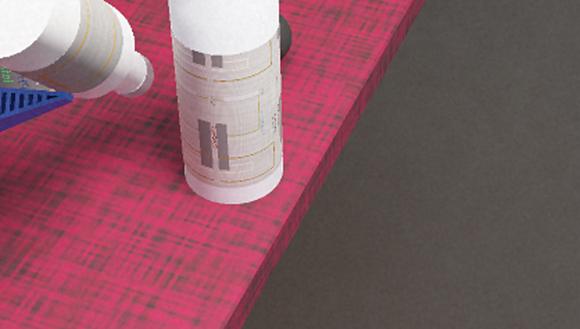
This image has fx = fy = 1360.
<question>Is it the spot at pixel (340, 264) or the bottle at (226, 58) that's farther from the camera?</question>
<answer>spot at pixel (340, 264)</answer>
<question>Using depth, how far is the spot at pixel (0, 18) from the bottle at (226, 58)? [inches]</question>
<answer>7.5</answer>
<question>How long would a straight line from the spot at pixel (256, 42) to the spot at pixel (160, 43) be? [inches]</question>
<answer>9.1</answer>
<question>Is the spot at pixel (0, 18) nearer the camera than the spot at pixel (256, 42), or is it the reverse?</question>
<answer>spot at pixel (0, 18)</answer>
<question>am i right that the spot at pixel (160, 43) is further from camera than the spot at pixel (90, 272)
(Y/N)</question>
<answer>Y</answer>
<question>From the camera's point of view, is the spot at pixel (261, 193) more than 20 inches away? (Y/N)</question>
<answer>Y</answer>
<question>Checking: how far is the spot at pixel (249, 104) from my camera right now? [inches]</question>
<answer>34.1</answer>
